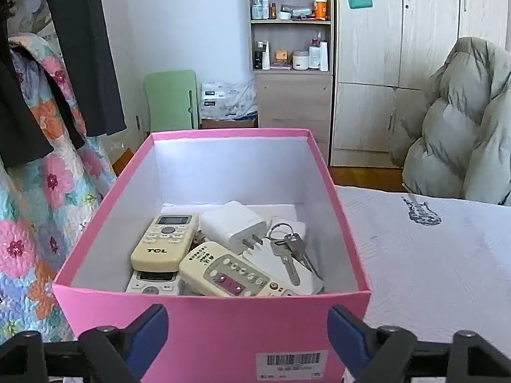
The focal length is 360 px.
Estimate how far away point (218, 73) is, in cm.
220.8
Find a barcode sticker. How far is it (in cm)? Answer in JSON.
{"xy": [289, 365], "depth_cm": 23.3}
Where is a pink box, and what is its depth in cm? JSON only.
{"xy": [210, 337], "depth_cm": 21.8}
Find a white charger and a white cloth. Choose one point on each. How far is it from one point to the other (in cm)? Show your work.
White charger: pixel (233, 224), depth ≈ 36.4 cm
White cloth: pixel (453, 277), depth ≈ 34.7 cm
Gap across the image ≈ 25.4 cm
Depth gap = 36.4 - 34.7 = 1.7 cm
Distance = √(gap across the image² + depth gap²) = √(25.4² + 1.7²) = 25.5 cm
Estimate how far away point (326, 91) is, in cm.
190.8
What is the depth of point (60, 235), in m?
1.012
